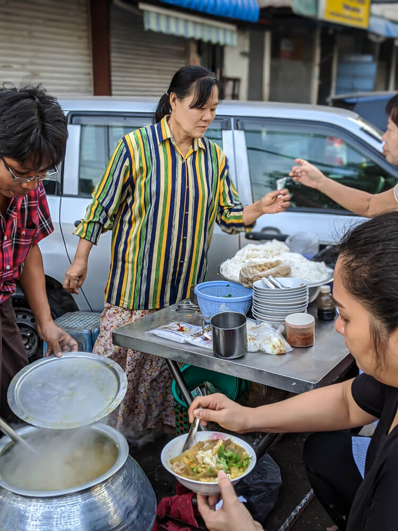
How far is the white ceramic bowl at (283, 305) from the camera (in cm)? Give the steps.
Opposite edges: (252, 305), (308, 305)
Actual size ≈ 25.0 cm
Size in the image = 308 − 252 = 56 px
Focal length ≈ 510 px
Distance = focal length × actual size / size in the image = 510 × 25.0 / 56 = 227.7 cm
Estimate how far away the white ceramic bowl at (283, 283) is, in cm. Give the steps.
Opposite edges: (253, 283), (307, 286)
Actual size ≈ 25.0 cm
Size in the image = √((307 − 253)² + (286 − 283)²) = 54 px
Distance = focal length × actual size / size in the image = 510 × 25.0 / 54 = 236.1 cm
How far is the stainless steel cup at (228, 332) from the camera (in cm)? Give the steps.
Opposite edges: (229, 311), (229, 359)
Actual size ≈ 18.7 cm
Size in the image = 359 − 311 = 48 px
Distance = focal length × actual size / size in the image = 510 × 18.7 / 48 = 198.7 cm
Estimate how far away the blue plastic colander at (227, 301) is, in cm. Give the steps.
Opposite edges: (197, 301), (253, 293)
Actual size ≈ 26.1 cm
Size in the image = √((253 − 197)² + (301 − 293)²) = 57 px
Distance = focal length × actual size / size in the image = 510 × 26.1 / 57 = 233.5 cm
